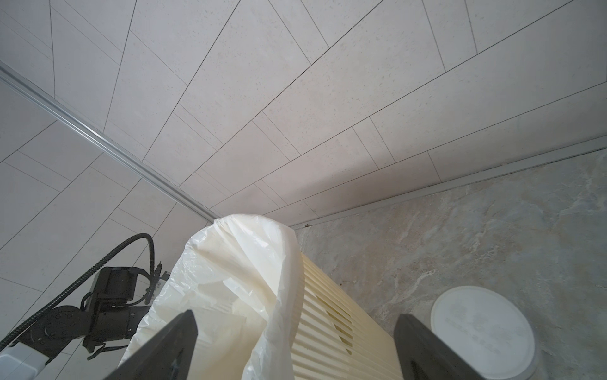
If I want the fingers aimed exactly at the cream ribbed bin at (342, 346), how do I shift them without going forward?
Right: 4.1cm; down: 10.0cm.
fingertips to the cream ribbed bin at (342, 346), forward component along the tool axis only?
5.1cm.
How much farther forward along the gripper's axis is the white lid than the fingertips?
5.2cm.
Does aligning the hand with the white lid involve moving right? True or false?
True.
